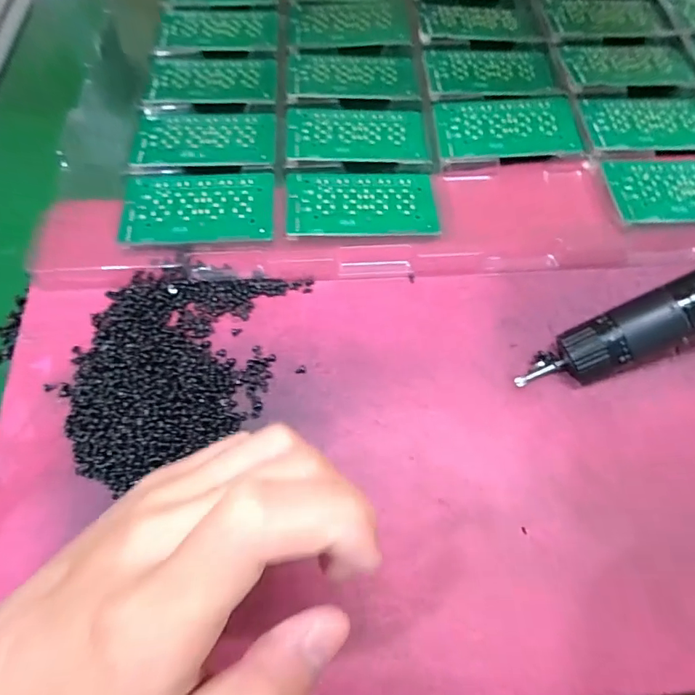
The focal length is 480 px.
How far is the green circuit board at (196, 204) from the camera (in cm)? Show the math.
Edges: (122, 210), (274, 207)
Real span ≈ 10.8 cm
Span in the image = √((274 − 122)² + (210 − 207)²) = 152 px
Distance = focal length × real span ÷ span in the image = 480 × 10.8 ÷ 152 = 34.1 cm
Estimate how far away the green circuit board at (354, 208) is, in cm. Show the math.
Edges: (286, 204), (436, 204)
Real span ≈ 10.7 cm
Span in the image = 436 − 286 = 150 px
Distance = focal length × real span ÷ span in the image = 480 × 10.7 ÷ 150 = 34.2 cm
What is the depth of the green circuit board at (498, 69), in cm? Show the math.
Edges: (427, 73), (552, 73)
Real span ≈ 10.6 cm
Span in the image = 552 − 427 = 125 px
Distance = focal length × real span ÷ span in the image = 480 × 10.6 ÷ 125 = 40.7 cm
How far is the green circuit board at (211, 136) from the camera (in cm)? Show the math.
Edges: (133, 141), (275, 139)
Real span ≈ 11.0 cm
Span in the image = √((275 − 133)² + (141 − 139)²) = 142 px
Distance = focal length × real span ÷ span in the image = 480 × 11.0 ÷ 142 = 37.2 cm
